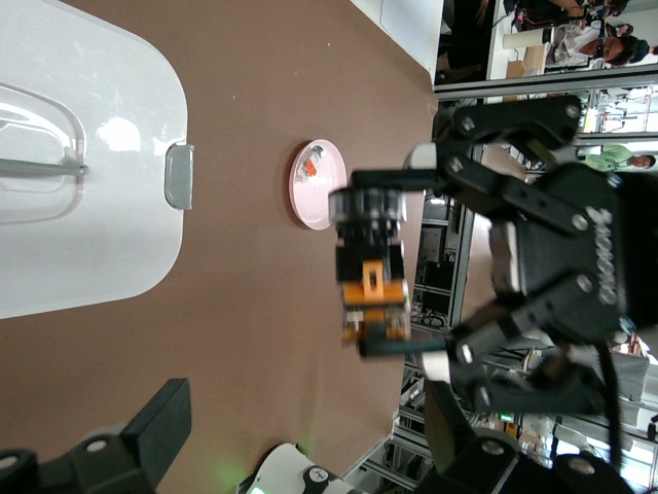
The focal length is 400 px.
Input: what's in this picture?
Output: A sideways view of a brown tabletop with a white lidded container, a small pink plate and black robot arms, with people and equipment in the background.
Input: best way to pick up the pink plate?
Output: Grip the rim, keep it level.
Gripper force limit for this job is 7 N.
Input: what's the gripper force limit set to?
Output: The gripper force limit is 7 N.
Input: For this image, determine the depth of the point at (370,262). Answer in a sentence.
Output: The distance between the lens and the point at (370,262) is 18.7 centimetres.
